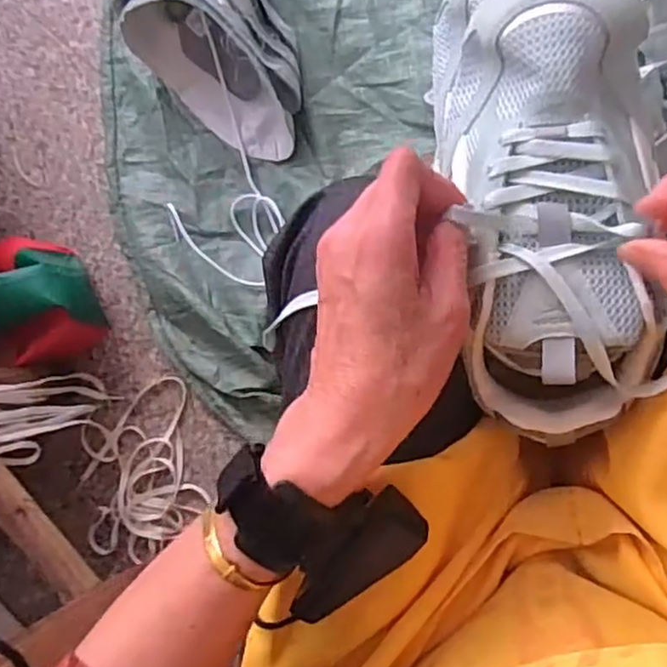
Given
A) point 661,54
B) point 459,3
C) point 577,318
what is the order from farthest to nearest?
point 661,54 > point 459,3 > point 577,318

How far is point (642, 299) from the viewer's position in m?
0.317

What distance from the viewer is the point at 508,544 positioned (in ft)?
1.183

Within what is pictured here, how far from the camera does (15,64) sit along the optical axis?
932mm

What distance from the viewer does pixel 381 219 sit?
284 mm

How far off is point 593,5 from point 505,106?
63 mm

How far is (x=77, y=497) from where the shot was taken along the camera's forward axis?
94.0 cm

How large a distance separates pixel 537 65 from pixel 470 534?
0.245 meters

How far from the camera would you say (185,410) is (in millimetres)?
890

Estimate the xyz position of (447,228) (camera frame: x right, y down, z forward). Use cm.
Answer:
(5.5, -5.0, 31.6)

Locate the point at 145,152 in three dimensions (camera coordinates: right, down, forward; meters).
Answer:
(-0.238, -0.232, 0.879)

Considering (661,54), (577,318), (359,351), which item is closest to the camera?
(359,351)

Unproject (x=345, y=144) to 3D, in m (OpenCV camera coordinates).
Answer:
(0.016, -0.230, 0.814)

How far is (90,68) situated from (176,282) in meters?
0.315

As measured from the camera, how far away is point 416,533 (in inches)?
12.26

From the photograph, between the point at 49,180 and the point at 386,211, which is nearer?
the point at 386,211

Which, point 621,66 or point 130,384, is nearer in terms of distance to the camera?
point 621,66

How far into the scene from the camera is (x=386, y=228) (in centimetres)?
28.1

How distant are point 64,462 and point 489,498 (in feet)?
2.354

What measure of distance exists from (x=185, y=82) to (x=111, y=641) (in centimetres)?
71.2

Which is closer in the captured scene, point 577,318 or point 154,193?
point 577,318

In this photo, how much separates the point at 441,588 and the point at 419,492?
0.178ft

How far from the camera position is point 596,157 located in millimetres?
324
